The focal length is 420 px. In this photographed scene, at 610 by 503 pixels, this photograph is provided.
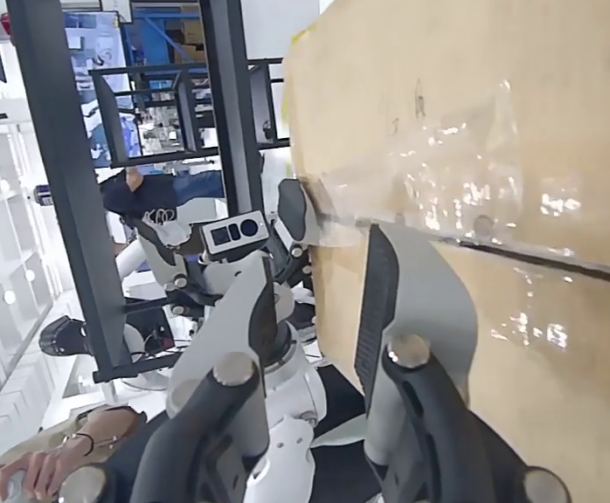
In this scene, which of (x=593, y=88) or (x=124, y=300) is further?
(x=124, y=300)

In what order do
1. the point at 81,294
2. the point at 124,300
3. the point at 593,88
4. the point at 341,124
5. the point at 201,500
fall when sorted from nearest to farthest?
1. the point at 201,500
2. the point at 593,88
3. the point at 341,124
4. the point at 81,294
5. the point at 124,300

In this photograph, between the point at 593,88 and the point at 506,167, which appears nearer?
the point at 593,88

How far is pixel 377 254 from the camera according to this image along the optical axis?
11.0cm

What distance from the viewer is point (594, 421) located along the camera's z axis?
0.114m

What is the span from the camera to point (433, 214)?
0.579ft

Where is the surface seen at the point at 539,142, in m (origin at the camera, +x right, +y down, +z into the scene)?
(0.066, -0.030, 0.115)

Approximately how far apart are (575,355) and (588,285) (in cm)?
2.2

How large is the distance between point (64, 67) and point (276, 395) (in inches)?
30.57

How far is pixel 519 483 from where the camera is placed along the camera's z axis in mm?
66

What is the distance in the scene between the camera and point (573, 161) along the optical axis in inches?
4.15

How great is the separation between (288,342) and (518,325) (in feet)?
0.915

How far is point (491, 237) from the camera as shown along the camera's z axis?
0.472 ft

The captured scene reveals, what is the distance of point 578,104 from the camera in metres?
0.101

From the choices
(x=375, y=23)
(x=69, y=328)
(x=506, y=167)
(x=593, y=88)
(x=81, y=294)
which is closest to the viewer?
(x=593, y=88)

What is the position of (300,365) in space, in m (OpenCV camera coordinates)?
(-0.007, 0.117, 0.424)

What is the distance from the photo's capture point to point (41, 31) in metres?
0.706

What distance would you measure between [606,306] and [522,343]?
0.124ft

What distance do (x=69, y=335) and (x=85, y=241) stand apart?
0.956 metres

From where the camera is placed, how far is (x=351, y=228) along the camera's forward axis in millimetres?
264

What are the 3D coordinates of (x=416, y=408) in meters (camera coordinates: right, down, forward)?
(0.020, 0.029, 0.075)

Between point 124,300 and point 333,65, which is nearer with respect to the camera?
point 333,65
